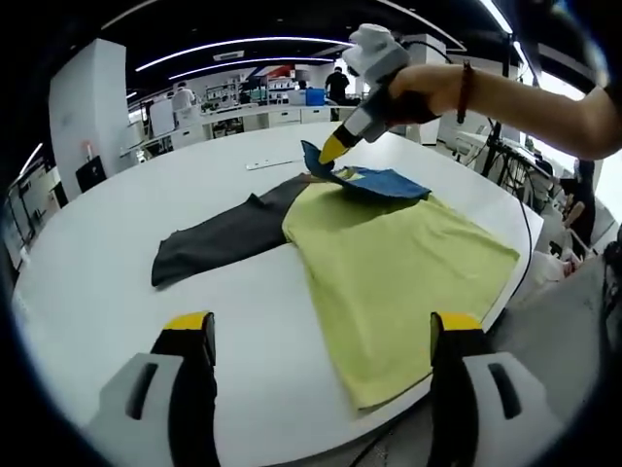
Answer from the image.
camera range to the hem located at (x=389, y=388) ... 0.133 metres
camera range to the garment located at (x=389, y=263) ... 0.255 metres
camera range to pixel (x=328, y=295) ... 0.219 metres
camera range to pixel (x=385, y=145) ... 0.734 metres
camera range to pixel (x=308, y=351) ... 0.167 metres
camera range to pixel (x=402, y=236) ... 0.298 metres
